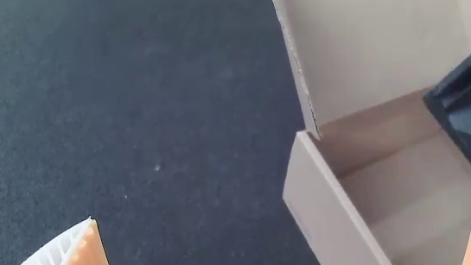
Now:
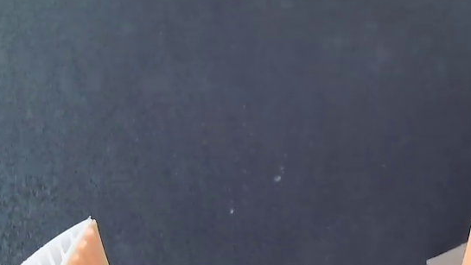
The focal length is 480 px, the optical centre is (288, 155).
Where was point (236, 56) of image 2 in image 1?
[121, 92]
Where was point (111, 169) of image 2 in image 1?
[39, 180]
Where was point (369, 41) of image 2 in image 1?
[220, 64]
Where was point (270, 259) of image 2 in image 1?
[158, 225]
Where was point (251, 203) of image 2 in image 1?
[139, 188]
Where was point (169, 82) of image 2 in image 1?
[75, 116]
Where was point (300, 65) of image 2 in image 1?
[168, 90]
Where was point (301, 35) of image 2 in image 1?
[167, 70]
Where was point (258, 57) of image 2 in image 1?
[137, 89]
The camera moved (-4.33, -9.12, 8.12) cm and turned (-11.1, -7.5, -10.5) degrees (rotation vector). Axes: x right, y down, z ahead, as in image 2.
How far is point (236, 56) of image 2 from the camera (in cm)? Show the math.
Match in image 1: (121, 92)
Lens distortion: too large to triangulate
Depth ≈ 32.6 cm
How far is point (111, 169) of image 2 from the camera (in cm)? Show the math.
Match in image 1: (39, 180)
Lens distortion: too large to triangulate
Depth ≈ 28.6 cm
